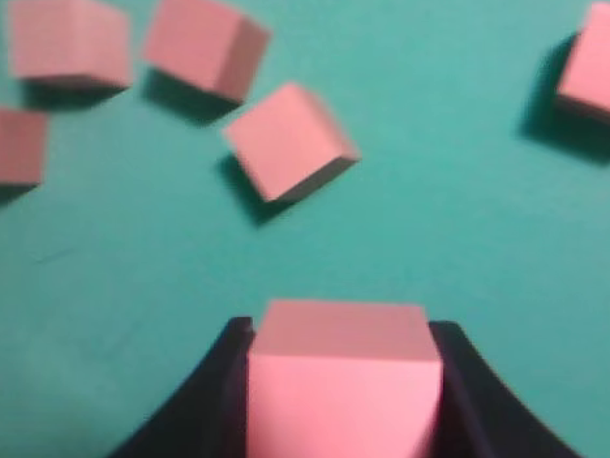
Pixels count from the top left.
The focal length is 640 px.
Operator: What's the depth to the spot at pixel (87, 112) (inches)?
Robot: 10.3in
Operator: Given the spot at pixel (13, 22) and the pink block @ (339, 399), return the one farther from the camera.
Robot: the spot at pixel (13, 22)
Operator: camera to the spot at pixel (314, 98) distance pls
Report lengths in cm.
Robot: 22.1cm
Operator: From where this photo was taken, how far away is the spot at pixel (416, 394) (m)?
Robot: 0.098m
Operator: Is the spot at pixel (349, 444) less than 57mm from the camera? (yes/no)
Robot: no
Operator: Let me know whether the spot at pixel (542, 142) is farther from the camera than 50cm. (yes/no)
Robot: no
